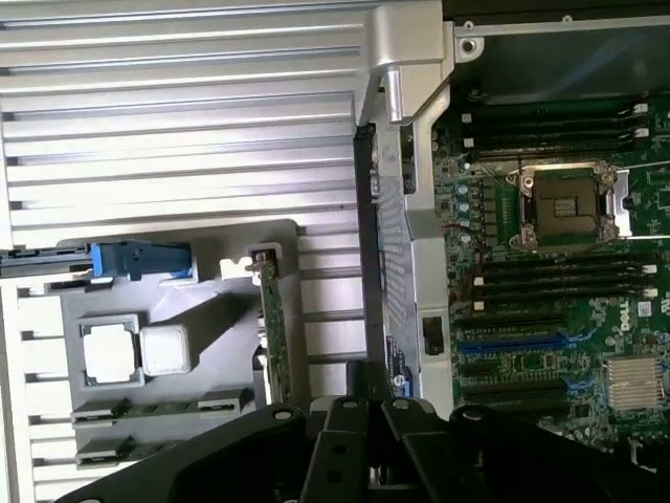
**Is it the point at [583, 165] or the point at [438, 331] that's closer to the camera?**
the point at [438, 331]

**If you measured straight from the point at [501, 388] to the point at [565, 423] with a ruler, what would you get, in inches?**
2.6 inches

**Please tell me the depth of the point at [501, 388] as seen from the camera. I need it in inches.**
14.3 inches

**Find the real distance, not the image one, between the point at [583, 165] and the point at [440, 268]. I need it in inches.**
9.4 inches

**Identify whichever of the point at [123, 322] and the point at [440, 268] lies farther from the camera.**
the point at [123, 322]

